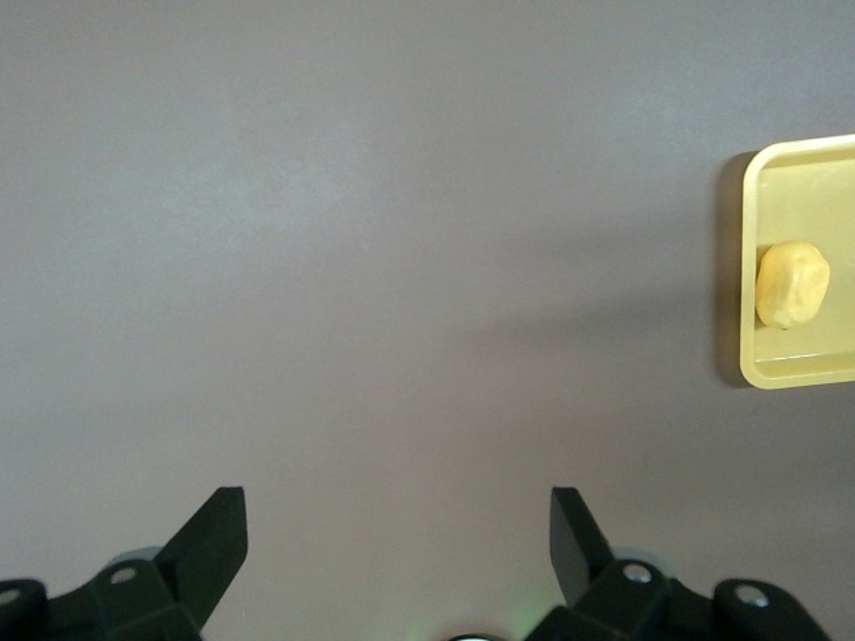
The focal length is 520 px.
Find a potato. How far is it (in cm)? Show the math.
Location: (791, 283)
Edges: (786, 328), (798, 242)
Span in pixels = sqrt((798 - 786)^2 + (328 - 242)^2) = 87 px
True span ≈ 9.1 cm
Depth = focal length * true span / span in pixels = 520 * 9.1 / 87 = 54.4 cm
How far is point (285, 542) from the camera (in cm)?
63.1
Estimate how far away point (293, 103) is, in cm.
52.8
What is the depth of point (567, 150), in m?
0.54
